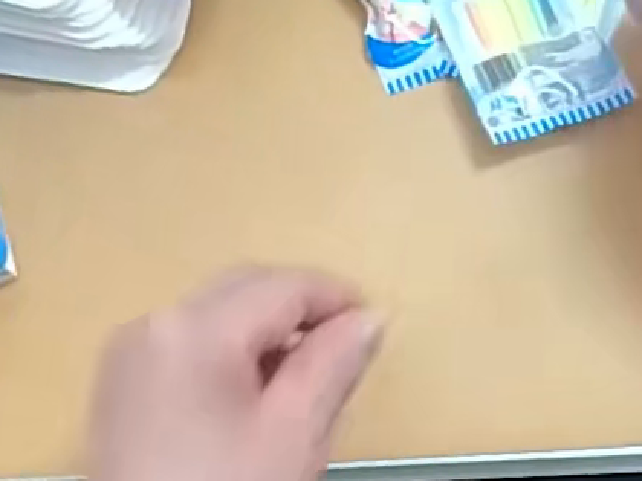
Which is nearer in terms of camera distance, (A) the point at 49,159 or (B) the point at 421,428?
(B) the point at 421,428

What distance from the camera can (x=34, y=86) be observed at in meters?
0.414

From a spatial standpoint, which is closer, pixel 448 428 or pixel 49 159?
pixel 448 428

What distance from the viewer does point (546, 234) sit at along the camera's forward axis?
376mm

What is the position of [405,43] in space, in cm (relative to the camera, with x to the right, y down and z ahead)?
(3.8, -8.9, 40.3)

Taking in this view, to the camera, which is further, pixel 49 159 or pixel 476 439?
pixel 49 159

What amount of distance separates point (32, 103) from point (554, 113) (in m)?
0.229

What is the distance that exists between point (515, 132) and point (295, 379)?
167 millimetres

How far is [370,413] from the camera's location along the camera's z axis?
0.361 meters

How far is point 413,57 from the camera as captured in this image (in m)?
0.402

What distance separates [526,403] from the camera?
361 millimetres

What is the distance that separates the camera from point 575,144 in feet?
1.246

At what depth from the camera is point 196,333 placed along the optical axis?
25.0 centimetres

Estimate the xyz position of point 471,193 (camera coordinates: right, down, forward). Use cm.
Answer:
(6.5, -2.0, 38.3)

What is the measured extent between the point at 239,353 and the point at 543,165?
186 millimetres

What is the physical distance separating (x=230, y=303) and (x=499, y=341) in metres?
0.151

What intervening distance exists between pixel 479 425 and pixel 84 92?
22.6 cm

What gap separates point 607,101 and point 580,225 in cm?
5.5

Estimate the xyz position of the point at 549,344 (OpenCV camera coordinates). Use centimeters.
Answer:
(9.4, 4.3, 36.6)

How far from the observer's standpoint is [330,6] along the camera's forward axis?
420mm

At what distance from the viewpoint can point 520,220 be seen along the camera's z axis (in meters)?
0.379
